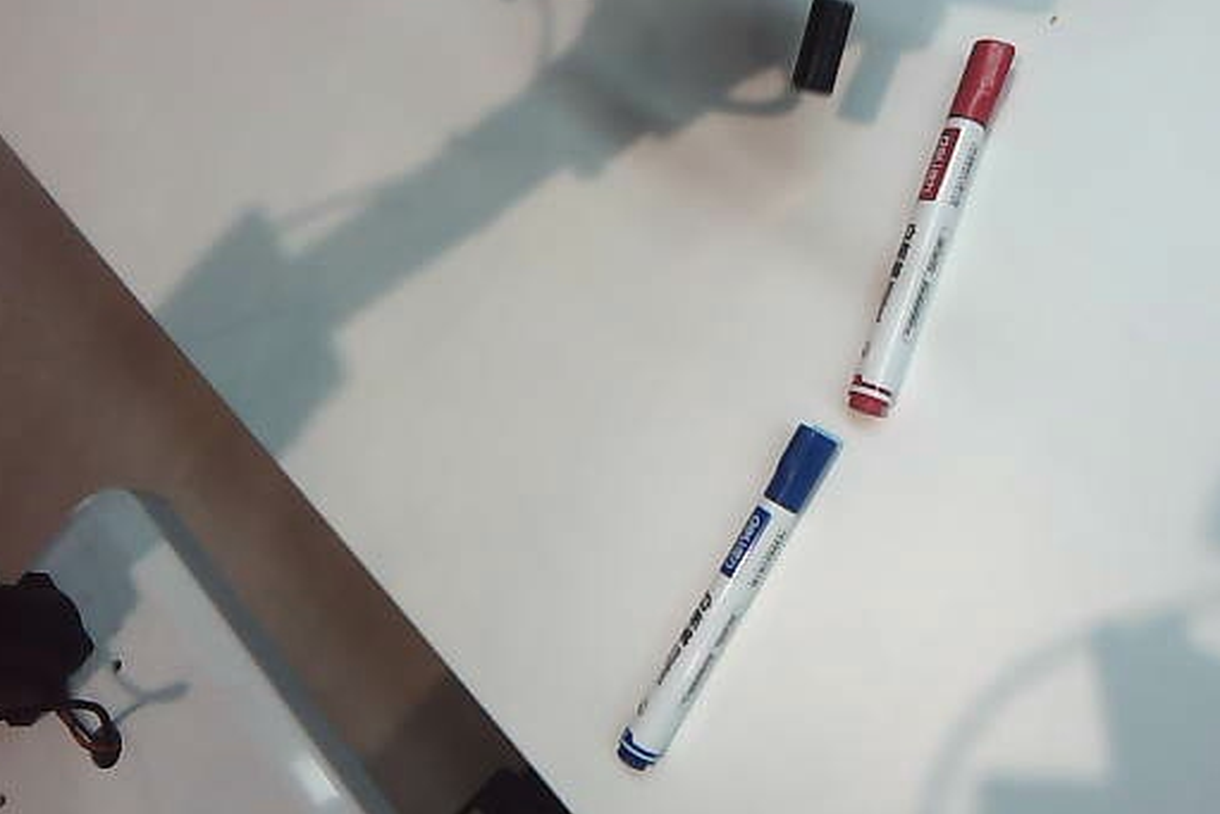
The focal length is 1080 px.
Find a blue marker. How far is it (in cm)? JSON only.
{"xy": [762, 533], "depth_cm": 40.2}
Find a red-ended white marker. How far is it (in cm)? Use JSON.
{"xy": [917, 268], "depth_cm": 39.8}
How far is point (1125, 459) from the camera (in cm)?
37.5
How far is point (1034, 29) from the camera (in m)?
0.409
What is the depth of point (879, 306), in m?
0.413
